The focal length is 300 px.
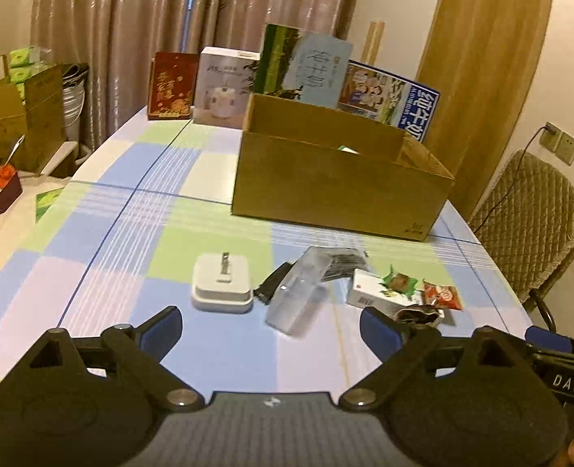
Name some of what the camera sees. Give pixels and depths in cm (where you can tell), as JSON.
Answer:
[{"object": "white plug adapter", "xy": [222, 289], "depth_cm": 29.0}, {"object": "clear plastic case", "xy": [300, 296]}, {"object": "bench", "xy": [117, 263], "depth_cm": 31.4}]

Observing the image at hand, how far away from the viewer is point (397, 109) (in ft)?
2.399

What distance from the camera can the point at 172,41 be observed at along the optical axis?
49.41 inches

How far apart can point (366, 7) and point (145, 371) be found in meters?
1.554

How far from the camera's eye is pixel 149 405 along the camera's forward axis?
5.3 centimetres

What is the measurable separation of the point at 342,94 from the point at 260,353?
0.666 m

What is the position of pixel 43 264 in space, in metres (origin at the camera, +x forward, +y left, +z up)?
(0.275, 0.290, -0.037)

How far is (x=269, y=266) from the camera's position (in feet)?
1.237

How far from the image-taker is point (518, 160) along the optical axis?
2.671 ft

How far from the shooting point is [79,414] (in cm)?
4.4

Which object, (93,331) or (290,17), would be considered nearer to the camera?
(93,331)

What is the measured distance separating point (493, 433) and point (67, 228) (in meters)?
0.450

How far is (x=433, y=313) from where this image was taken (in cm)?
29.9

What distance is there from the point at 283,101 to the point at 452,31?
64.2 cm

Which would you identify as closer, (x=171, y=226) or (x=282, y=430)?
(x=282, y=430)

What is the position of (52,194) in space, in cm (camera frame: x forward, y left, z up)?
(63.0, 62.8, 10.8)

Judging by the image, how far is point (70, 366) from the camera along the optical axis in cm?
5.8

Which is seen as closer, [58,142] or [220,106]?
[220,106]
